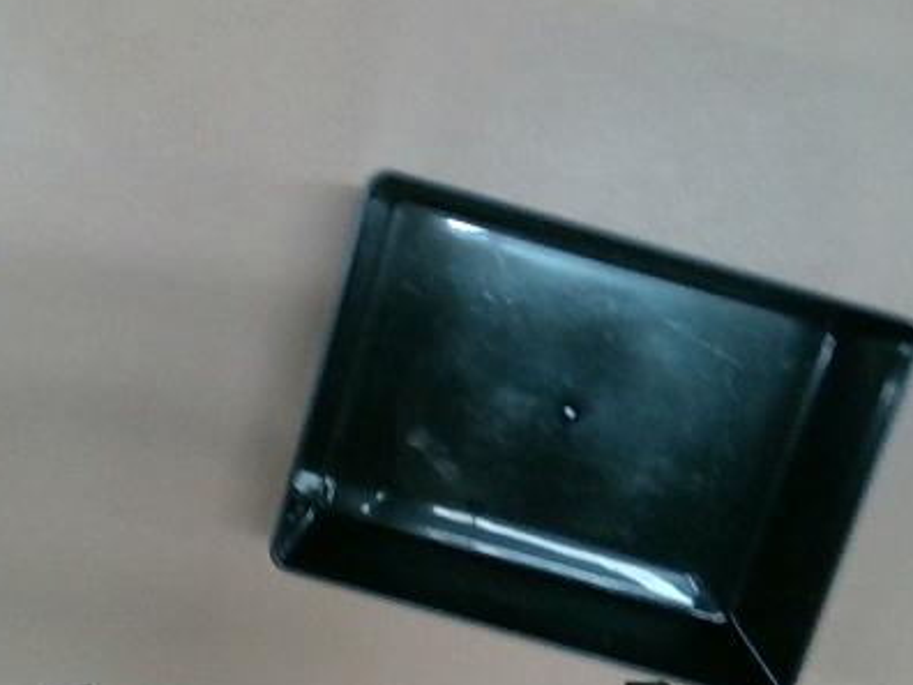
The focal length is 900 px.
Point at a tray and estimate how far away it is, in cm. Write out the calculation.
Pixel: (586, 439)
Opposite edges: (323, 365), (853, 515)
Size in pixels = sqrt((853 - 323)**2 + (515 - 365)**2) = 551 px
Real size ~ 34.6 cm
Depth = focal length * real size / size in pixels = 900 * 34.6 / 551 = 56.5 cm
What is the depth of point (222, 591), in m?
0.639
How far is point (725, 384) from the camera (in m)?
0.596
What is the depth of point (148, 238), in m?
0.606
